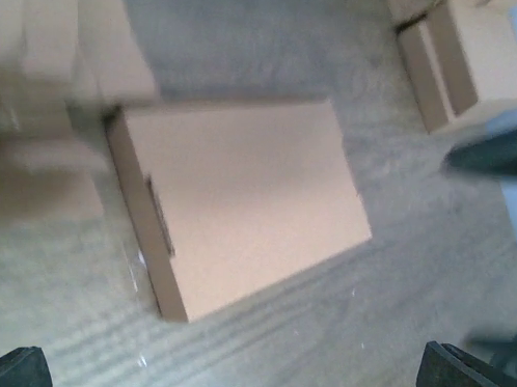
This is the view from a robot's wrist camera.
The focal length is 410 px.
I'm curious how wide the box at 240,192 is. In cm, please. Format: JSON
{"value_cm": 13}
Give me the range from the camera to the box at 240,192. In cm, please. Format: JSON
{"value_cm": 28}
